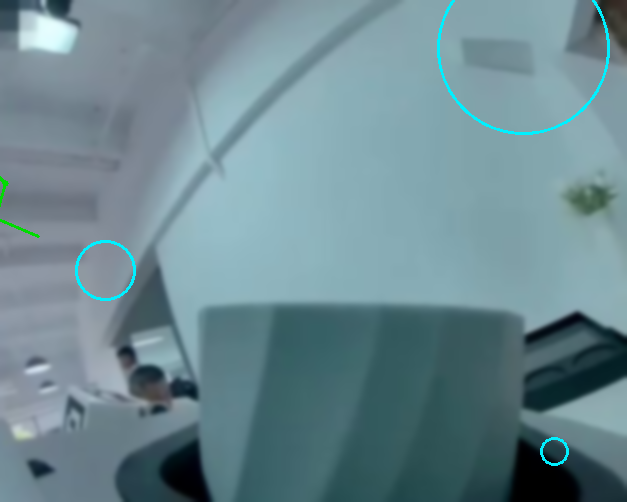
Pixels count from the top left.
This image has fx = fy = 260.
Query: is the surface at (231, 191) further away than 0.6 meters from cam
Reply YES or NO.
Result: YES
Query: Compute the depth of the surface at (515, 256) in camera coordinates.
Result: 0.62 meters
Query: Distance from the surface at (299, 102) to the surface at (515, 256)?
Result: 1.07 meters
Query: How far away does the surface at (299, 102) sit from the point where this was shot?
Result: 1.12 meters
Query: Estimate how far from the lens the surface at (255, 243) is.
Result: 1.27 meters
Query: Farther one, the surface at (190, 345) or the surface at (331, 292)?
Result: The surface at (190, 345)
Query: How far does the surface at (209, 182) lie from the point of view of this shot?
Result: 1.52 meters
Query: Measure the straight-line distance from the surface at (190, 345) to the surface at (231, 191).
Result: 1.11 meters
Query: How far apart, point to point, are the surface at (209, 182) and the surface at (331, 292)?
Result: 1.03 meters
